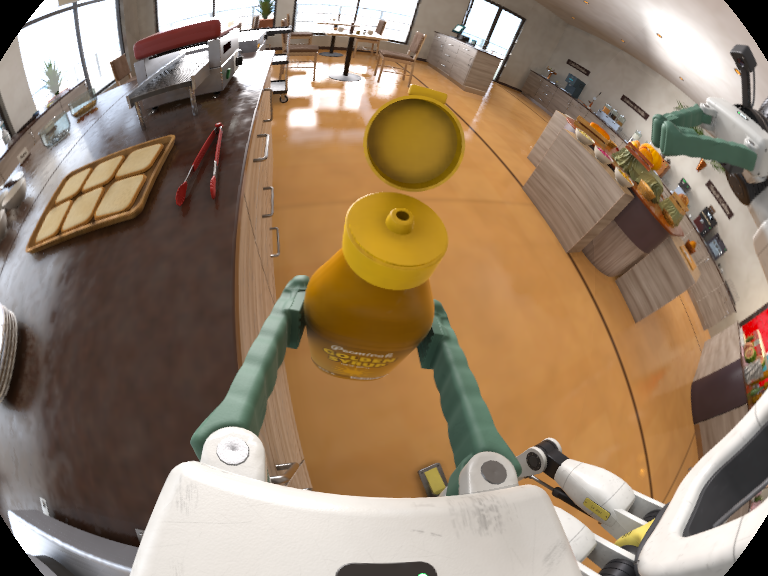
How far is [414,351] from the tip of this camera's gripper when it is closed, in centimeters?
113.1

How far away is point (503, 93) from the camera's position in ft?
16.176

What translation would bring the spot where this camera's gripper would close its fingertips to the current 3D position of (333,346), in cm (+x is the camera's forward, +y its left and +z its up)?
(-3.2, 1.5, -1.7)

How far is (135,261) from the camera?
0.945ft

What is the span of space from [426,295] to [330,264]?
1.77 inches

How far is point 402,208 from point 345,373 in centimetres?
14.4

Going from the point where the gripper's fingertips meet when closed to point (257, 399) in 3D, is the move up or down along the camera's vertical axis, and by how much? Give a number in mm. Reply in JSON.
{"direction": "down", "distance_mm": 23}

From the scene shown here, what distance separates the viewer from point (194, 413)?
0.224 meters

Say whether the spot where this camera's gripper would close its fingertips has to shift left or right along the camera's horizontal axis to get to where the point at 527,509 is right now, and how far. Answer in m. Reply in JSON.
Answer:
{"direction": "right", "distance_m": 0.048}

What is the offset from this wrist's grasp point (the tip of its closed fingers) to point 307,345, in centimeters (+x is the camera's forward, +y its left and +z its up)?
(98.8, 33.3, -24.5)

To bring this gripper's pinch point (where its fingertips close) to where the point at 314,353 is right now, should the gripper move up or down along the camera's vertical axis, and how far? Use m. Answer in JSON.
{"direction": "down", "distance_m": 0.030}

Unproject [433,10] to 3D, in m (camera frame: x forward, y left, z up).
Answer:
(3.667, -1.120, 6.277)

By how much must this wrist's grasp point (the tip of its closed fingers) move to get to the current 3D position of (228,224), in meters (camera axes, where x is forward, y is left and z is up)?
(0.181, 0.226, 0.112)

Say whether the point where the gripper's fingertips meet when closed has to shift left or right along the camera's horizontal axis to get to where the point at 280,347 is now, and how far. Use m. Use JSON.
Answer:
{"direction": "left", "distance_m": 0.035}

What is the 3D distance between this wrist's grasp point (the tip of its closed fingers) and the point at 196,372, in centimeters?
23.1

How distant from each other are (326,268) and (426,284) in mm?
45

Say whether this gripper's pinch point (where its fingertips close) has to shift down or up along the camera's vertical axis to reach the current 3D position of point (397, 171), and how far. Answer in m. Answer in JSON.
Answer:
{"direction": "up", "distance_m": 0.063}

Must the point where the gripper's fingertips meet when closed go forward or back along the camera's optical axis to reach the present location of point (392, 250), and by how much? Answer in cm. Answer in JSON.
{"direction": "back", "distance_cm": 9.0}

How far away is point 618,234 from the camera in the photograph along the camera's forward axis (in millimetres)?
1678

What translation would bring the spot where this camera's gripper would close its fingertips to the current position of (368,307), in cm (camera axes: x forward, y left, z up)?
(-6.7, -0.6, 0.7)
